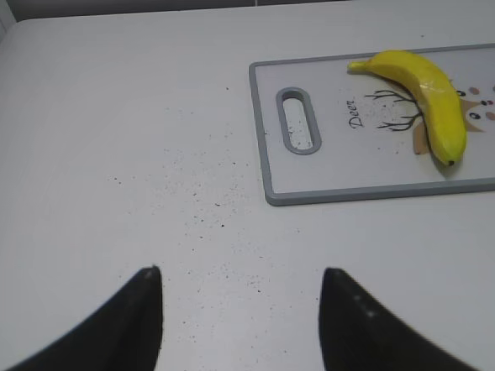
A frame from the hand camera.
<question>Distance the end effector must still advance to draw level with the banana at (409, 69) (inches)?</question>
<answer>15.3in</answer>
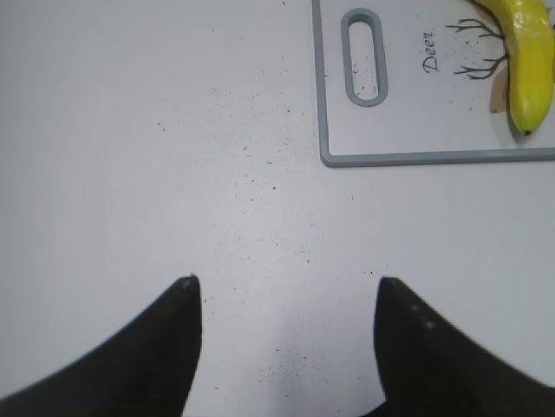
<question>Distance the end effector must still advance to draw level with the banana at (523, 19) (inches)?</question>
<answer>12.7in</answer>
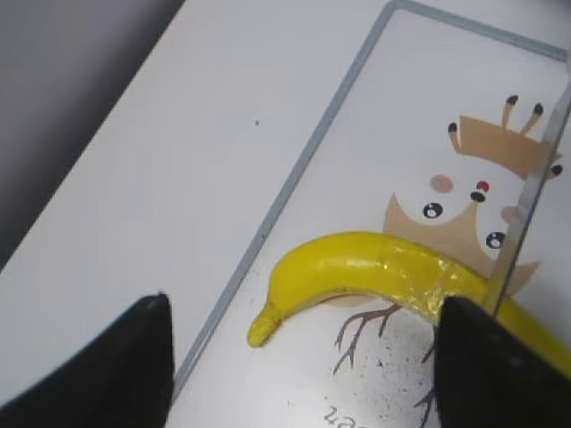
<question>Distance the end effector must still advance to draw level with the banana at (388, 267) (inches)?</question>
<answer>6.9in</answer>
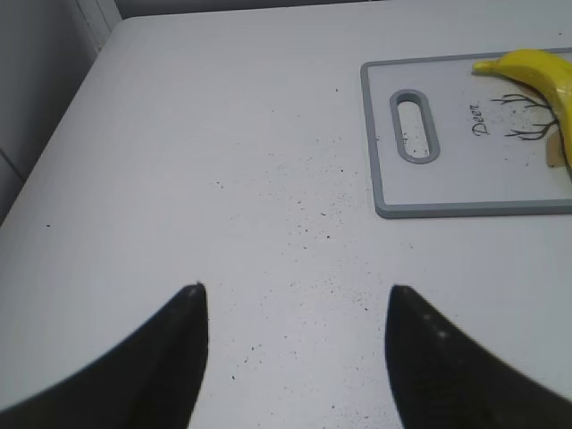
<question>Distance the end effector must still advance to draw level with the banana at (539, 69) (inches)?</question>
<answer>14.5in</answer>
